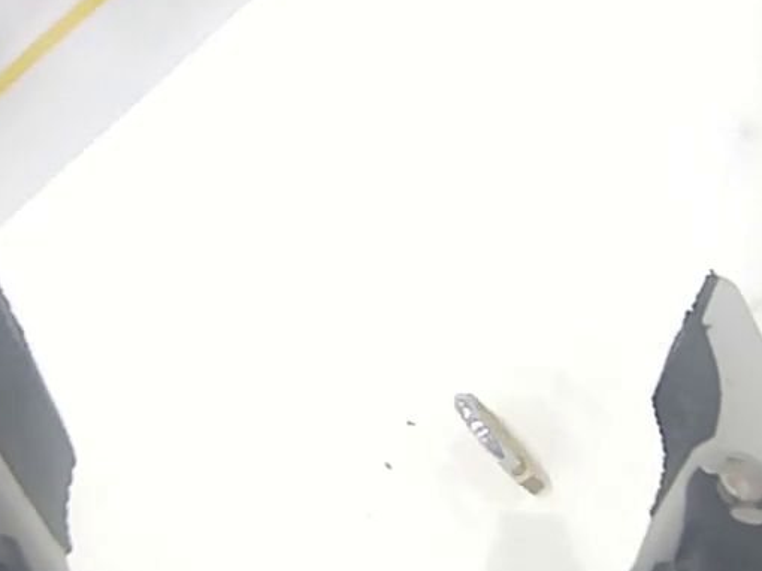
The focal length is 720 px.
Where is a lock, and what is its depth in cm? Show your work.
Position in the image: (498, 446)
Edges: (458, 393), (541, 491)
Size in the image = sqrt((541 - 458)**2 + (491 - 393)**2) = 128 px
Actual size ~ 5.6 cm
Distance from the camera = focal length * actual size / size in the image = 720 * 5.6 / 128 = 31.5 cm
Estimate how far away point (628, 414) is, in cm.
31.7
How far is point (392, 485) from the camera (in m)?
0.348
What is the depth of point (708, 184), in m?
0.342
